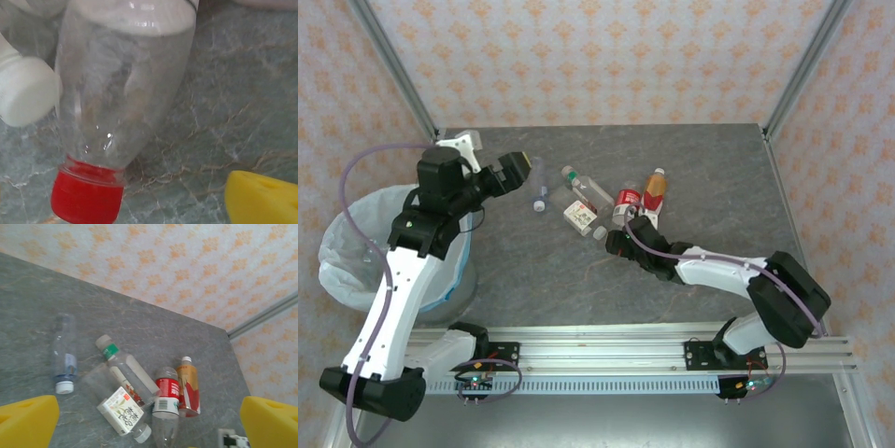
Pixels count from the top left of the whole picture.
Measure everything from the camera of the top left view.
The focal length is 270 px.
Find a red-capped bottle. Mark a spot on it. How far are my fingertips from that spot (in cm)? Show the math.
Where the fingertips would meet: pixel (111, 182), depth: about 9.3 cm
Red-capped bottle: pixel (122, 63), depth: about 11.3 cm
Forward = object depth - fingertip depth = 11.3 - 9.3 = 2.0 cm
Right of the fingertips: about 0.4 cm
Down from the fingertips: about -4.3 cm
Straight-line distance = sqrt(forward^2 + right^2 + down^2) = sqrt(2.0^2 + 0.4^2 + (-4.3)^2) = 4.8 cm
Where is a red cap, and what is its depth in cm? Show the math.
Location: (88, 196)
Edge pixels: (53, 185), (120, 204)
Apparent span = sqrt((120 - 53)^2 + (204 - 185)^2) = 70 px
Actual span: about 3.0 cm
Distance = focal length * actual span / apparent span = 270 * 3.0 / 70 = 11.6 cm
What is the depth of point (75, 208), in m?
0.109
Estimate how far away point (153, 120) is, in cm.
11.7
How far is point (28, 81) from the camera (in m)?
0.143
